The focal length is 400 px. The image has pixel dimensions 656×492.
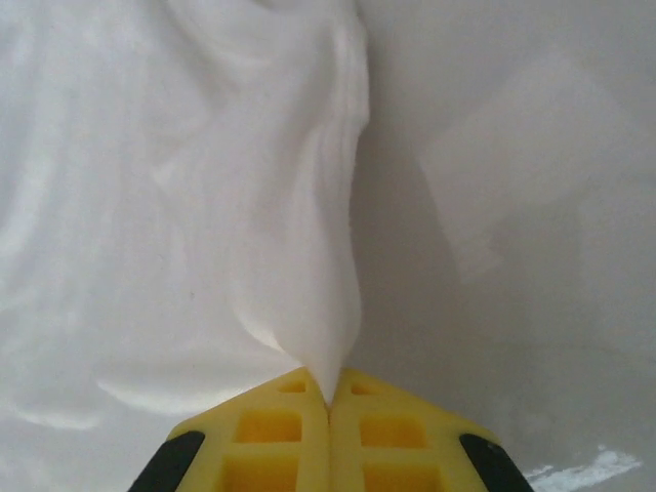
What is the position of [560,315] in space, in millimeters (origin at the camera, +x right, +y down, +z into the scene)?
(76, 23, 130)

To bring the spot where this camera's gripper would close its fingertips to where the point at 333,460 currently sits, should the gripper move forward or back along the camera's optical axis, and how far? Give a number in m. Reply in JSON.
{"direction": "back", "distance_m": 0.036}

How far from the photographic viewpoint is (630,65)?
0.121m

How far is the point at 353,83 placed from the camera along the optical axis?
158 mm

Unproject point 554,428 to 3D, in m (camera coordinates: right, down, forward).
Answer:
(0.075, 0.060, 0.132)

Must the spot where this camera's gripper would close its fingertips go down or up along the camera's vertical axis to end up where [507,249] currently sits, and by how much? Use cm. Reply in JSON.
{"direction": "up", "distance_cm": 3.2}

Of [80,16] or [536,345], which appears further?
[80,16]

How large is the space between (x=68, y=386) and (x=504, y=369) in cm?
24.6

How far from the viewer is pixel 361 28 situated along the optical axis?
156 mm

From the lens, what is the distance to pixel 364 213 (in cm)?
16.0

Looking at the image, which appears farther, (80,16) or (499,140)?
(80,16)

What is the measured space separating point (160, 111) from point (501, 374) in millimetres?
197

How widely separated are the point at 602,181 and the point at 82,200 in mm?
257

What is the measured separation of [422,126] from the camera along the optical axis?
14.9 cm

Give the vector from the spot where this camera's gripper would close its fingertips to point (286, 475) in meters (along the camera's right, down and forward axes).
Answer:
(-0.007, 0.001, -0.034)

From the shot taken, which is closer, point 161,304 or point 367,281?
point 367,281

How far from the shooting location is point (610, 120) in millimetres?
124

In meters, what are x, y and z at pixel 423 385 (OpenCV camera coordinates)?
(0.037, 0.052, 0.150)

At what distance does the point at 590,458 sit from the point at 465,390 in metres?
0.041

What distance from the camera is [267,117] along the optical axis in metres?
0.172

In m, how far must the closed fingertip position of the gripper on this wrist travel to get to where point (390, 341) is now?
0.066

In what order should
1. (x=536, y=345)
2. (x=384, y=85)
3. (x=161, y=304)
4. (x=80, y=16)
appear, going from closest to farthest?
(x=536, y=345)
(x=384, y=85)
(x=161, y=304)
(x=80, y=16)

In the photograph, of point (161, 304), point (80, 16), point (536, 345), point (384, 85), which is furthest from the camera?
point (80, 16)

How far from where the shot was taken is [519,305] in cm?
13.6

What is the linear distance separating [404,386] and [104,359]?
173mm

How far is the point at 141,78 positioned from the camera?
211mm

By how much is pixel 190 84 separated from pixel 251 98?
0.131ft
